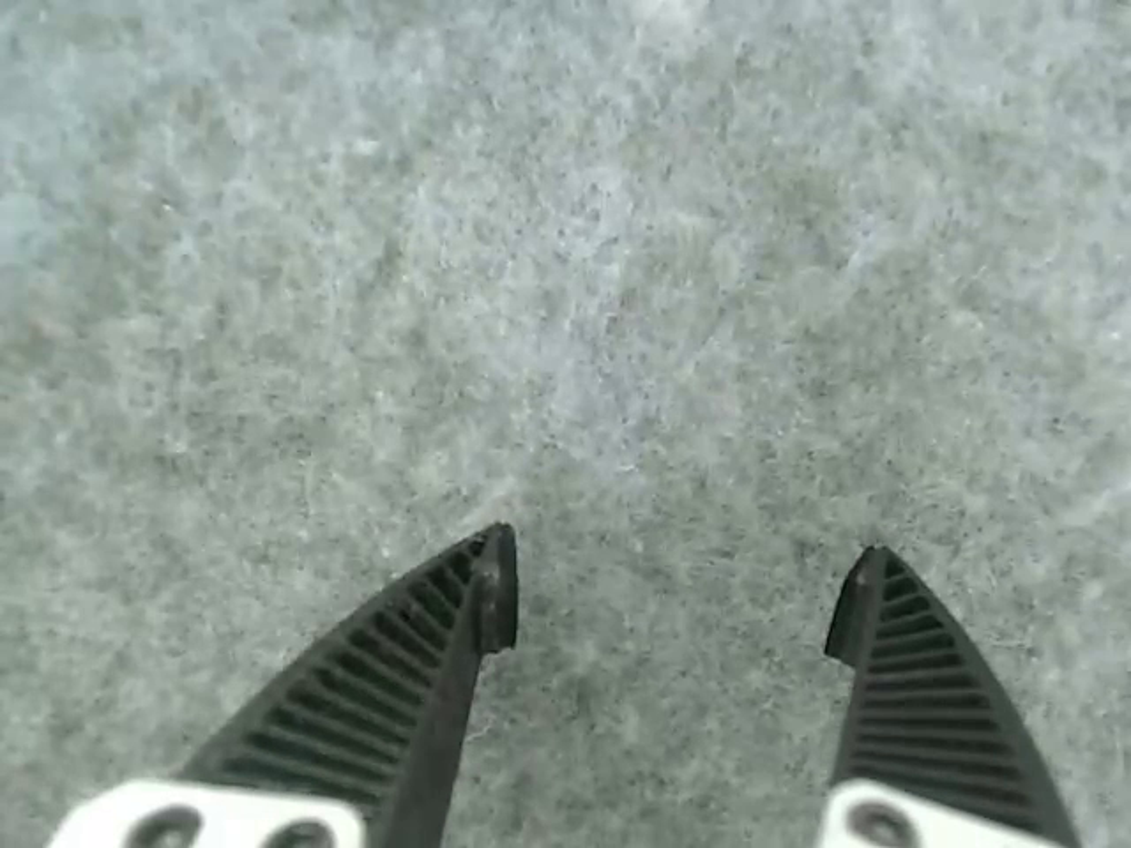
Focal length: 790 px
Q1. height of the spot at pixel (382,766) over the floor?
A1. 47 millimetres

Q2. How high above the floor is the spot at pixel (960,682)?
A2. 51 millimetres

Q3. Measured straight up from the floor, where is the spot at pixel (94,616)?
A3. 0 millimetres

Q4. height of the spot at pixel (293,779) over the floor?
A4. 49 millimetres

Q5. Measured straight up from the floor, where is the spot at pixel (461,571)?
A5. 15 millimetres

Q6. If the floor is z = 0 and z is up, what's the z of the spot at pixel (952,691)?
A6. 52 millimetres

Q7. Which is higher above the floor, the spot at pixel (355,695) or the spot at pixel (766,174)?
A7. the spot at pixel (355,695)

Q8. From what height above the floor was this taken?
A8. 131 millimetres

